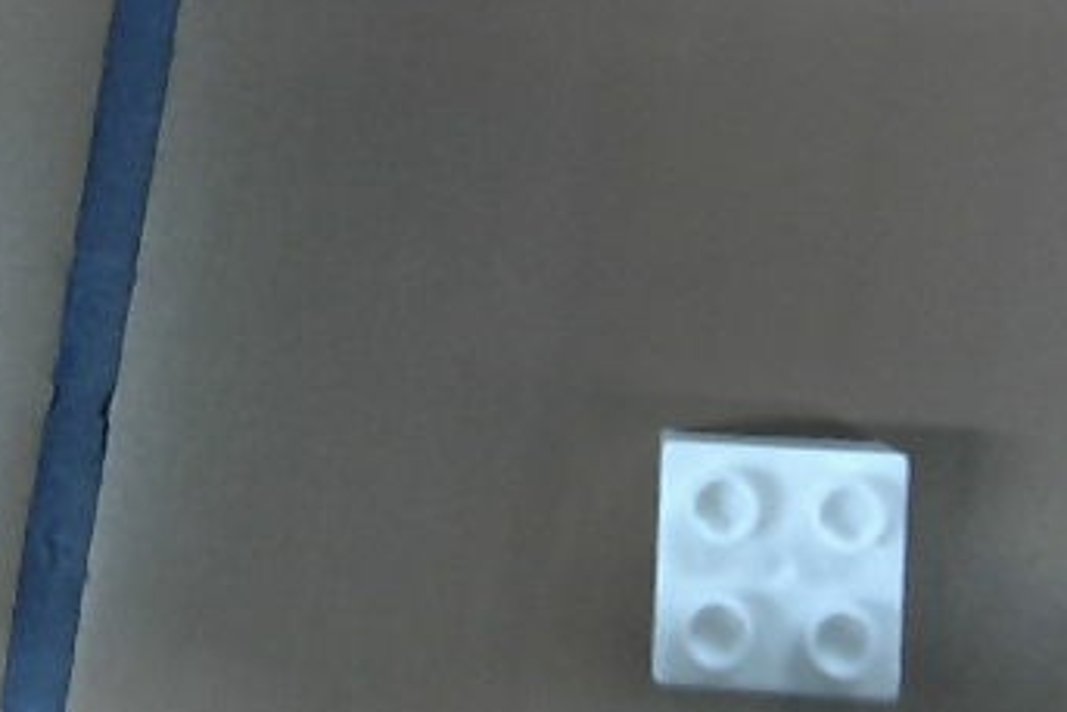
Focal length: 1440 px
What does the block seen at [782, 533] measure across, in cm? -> 3.1cm
